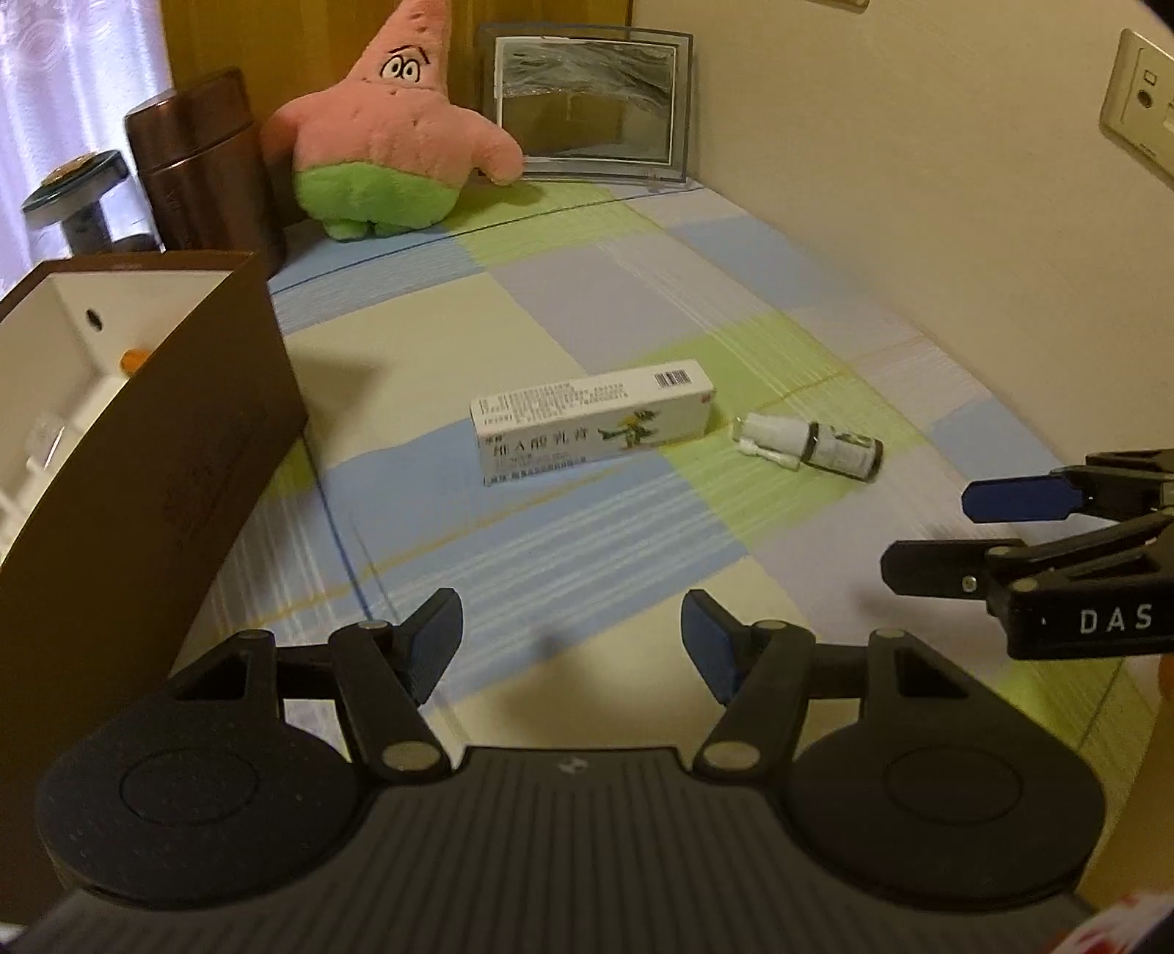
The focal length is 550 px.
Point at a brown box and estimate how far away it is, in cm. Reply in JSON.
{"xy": [147, 470], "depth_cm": 17.7}
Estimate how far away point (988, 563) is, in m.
0.123
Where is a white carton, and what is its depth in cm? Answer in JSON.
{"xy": [595, 423], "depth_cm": 26.8}
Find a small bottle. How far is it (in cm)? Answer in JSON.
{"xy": [815, 448], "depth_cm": 28.1}
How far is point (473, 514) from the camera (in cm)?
26.8
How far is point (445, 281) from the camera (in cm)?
39.7
